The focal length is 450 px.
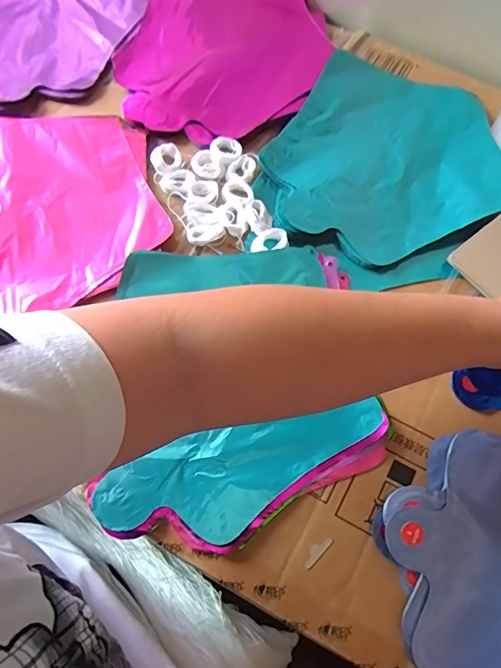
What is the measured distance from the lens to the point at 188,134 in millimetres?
475

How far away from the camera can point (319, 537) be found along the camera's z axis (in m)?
0.316

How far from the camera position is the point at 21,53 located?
52.6 cm

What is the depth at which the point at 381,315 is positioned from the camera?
24.5 centimetres

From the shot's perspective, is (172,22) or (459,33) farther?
(459,33)

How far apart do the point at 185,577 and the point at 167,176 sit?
16.36 inches

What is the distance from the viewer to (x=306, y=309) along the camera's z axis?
230 millimetres

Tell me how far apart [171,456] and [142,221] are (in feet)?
0.700

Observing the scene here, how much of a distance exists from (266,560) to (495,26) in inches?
33.69

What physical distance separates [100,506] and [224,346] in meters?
0.180

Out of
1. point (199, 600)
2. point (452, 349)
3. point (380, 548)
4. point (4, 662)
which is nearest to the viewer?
point (4, 662)

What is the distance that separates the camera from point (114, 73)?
51.6 centimetres

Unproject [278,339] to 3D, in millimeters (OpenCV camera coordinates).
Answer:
(14, 3, 221)

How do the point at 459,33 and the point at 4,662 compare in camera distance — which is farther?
the point at 459,33

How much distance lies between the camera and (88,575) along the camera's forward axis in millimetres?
388

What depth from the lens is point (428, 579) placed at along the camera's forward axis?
299 millimetres

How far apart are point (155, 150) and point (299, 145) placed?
0.142 m

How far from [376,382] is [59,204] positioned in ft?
1.107

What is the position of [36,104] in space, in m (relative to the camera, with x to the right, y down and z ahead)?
(-0.221, -0.234, 0.489)

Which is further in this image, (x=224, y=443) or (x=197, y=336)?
(x=224, y=443)

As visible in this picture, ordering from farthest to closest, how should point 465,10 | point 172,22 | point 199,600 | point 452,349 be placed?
point 465,10 → point 172,22 → point 199,600 → point 452,349

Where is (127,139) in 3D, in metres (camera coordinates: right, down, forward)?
(-0.122, -0.191, 0.466)

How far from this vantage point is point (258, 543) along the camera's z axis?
1.039ft
